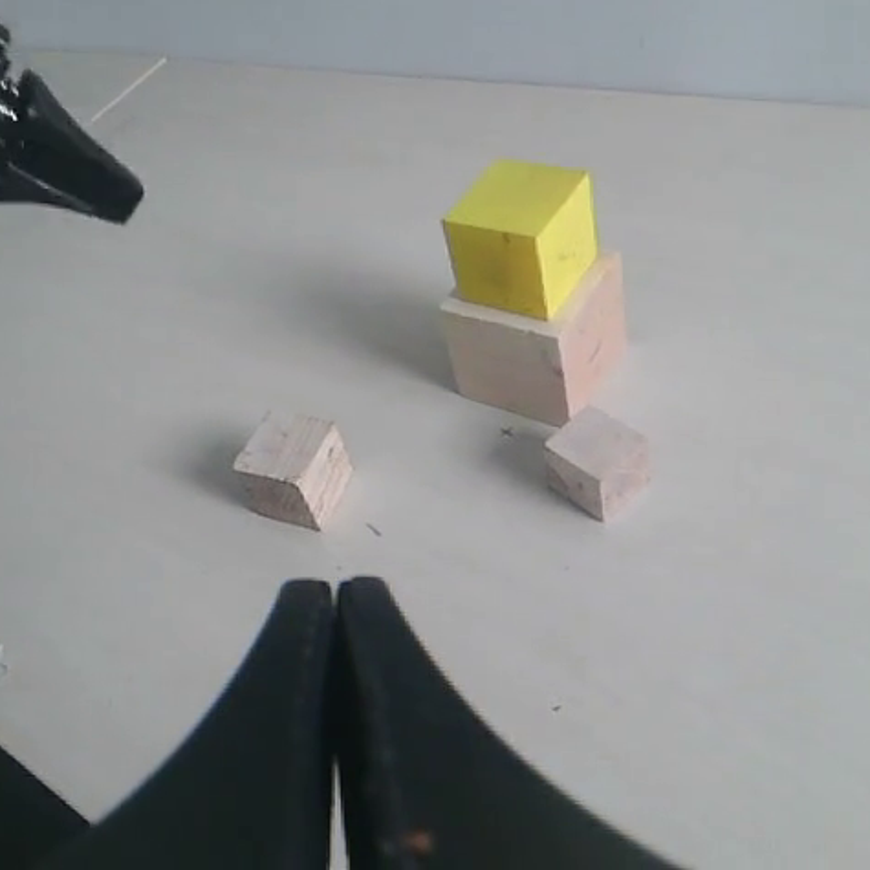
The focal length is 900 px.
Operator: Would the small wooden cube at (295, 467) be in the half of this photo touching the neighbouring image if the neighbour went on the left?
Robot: yes
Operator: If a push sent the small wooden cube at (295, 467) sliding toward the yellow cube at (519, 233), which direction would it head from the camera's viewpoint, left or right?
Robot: right
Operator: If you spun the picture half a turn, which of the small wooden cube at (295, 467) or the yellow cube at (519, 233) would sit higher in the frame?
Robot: the small wooden cube
